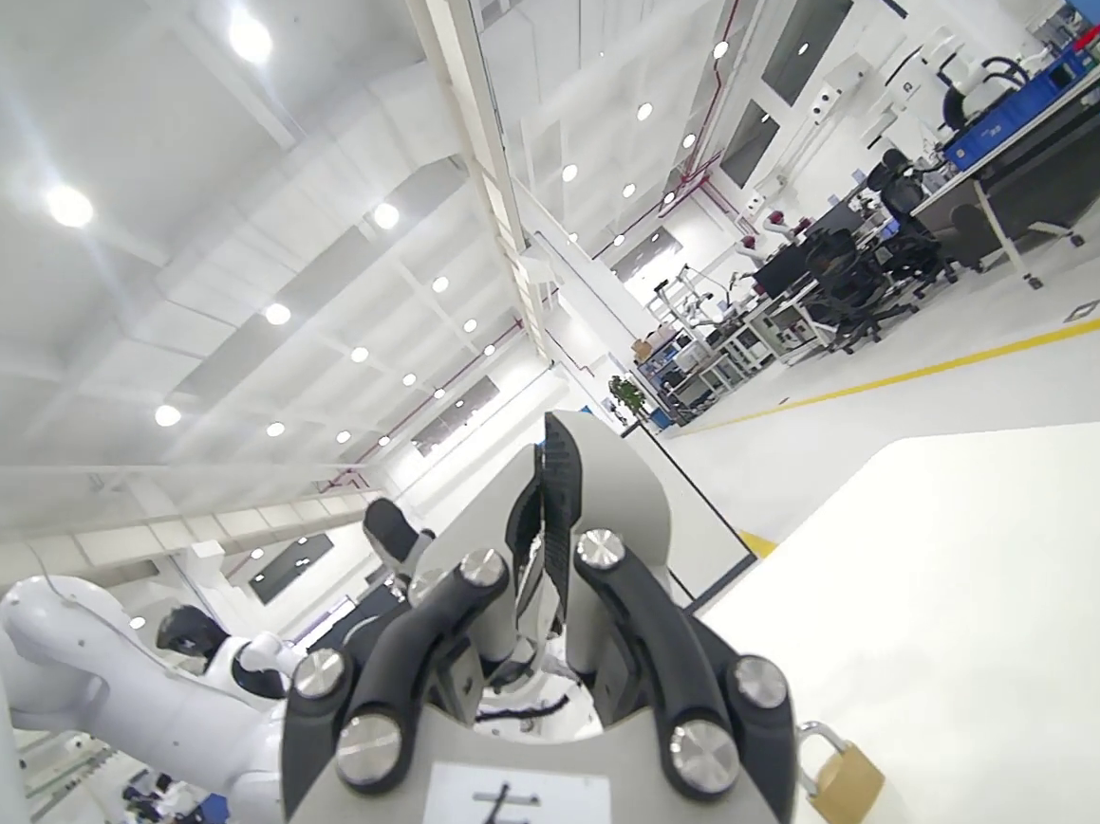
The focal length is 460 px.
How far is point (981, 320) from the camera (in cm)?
260.2
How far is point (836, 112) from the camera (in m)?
5.061
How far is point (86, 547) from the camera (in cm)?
431.0
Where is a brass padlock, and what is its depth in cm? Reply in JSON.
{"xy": [843, 783], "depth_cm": 25.7}
